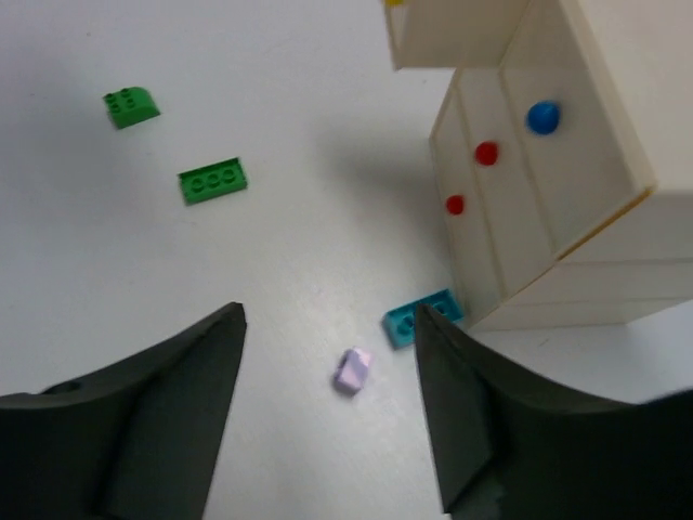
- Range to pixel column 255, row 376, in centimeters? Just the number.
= 36.4
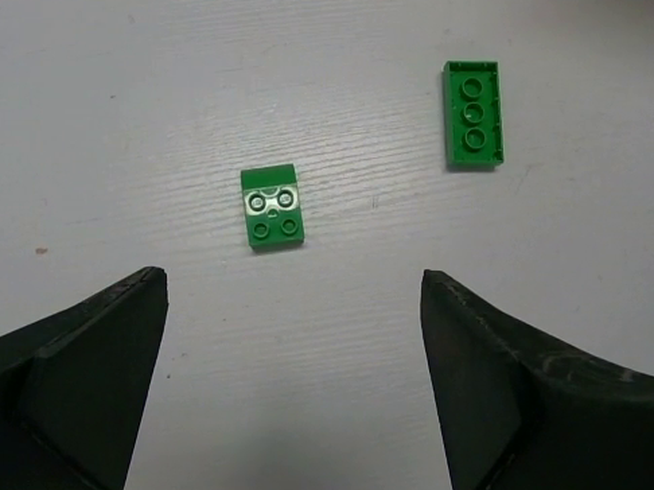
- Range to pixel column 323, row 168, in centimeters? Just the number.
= 32.1
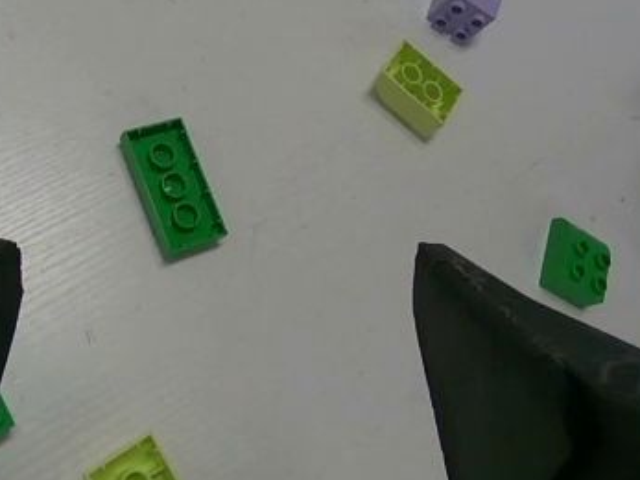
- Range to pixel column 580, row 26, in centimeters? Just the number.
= 54.1
